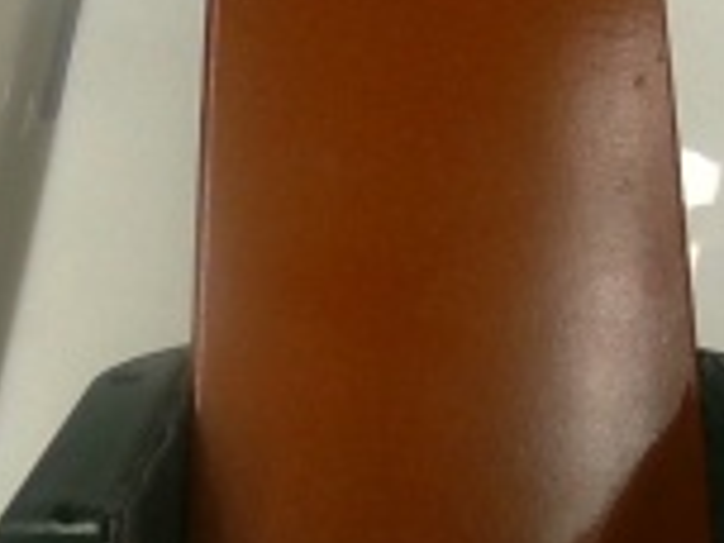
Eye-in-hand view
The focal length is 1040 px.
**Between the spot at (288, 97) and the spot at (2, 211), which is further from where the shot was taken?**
Between the spot at (2, 211) and the spot at (288, 97), the object deeper in the scene is the spot at (2, 211).

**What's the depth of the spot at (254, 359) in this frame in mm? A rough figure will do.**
Measured from the camera, the spot at (254, 359) is 88 mm away.

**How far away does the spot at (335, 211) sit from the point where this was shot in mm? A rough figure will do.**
The z-distance from the camera to the spot at (335, 211) is 92 mm.

